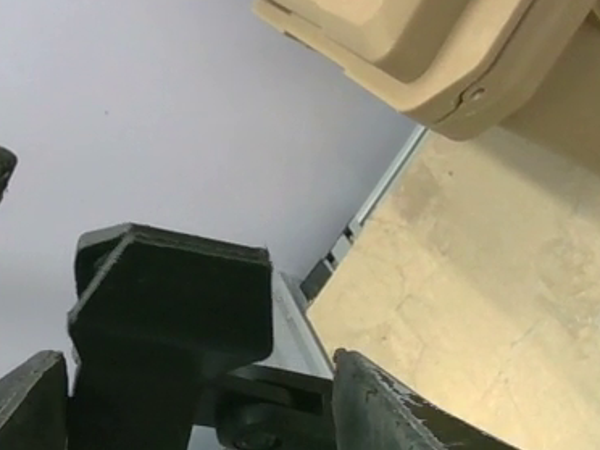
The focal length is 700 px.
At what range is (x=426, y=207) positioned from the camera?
1.837 feet

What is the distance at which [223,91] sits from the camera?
0.589m

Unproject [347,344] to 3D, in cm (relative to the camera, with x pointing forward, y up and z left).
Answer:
(57.8, -9.8, -3.7)

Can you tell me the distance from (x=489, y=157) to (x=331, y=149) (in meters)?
0.166

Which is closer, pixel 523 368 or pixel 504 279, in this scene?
pixel 523 368

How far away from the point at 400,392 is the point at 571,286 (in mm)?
343

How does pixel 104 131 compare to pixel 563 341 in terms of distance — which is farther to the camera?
pixel 104 131

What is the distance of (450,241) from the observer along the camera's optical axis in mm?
525

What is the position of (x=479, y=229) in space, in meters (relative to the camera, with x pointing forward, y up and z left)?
(0.505, -0.005, -0.122)

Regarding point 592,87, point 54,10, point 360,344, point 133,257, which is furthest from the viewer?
point 360,344

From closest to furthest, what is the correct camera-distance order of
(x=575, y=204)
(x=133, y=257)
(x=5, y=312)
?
(x=133, y=257) < (x=575, y=204) < (x=5, y=312)

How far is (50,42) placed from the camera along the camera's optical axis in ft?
1.717

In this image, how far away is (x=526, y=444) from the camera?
41.5 centimetres

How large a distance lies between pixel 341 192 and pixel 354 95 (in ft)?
0.308

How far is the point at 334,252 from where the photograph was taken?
669 mm

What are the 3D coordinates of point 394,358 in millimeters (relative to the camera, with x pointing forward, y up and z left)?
(529, -100, -69)

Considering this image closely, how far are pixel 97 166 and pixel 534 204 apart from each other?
1.119ft

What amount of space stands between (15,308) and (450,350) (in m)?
0.391

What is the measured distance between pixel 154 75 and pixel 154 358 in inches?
18.56

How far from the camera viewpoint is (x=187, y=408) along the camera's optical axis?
5.21 inches

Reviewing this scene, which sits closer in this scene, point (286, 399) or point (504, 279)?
point (286, 399)

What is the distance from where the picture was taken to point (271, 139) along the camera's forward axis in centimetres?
62.5

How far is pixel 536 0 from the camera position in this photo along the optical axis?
0.270m
